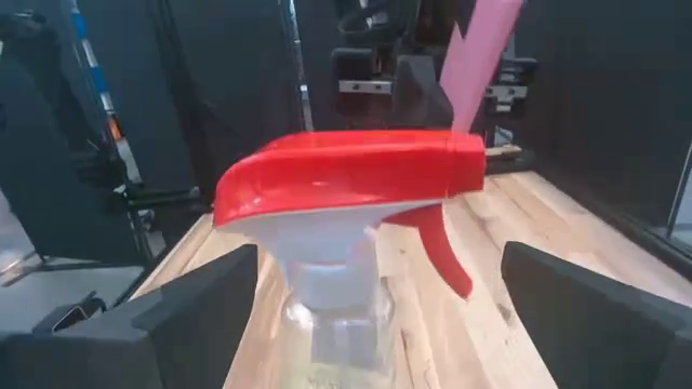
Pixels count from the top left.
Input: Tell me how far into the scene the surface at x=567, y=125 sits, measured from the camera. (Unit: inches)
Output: about 59 inches
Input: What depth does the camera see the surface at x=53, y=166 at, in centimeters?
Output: about 183 centimeters
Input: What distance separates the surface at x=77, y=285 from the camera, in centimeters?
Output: about 188 centimeters
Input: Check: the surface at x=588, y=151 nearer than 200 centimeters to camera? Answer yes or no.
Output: yes
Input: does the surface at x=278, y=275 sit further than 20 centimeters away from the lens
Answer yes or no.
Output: yes
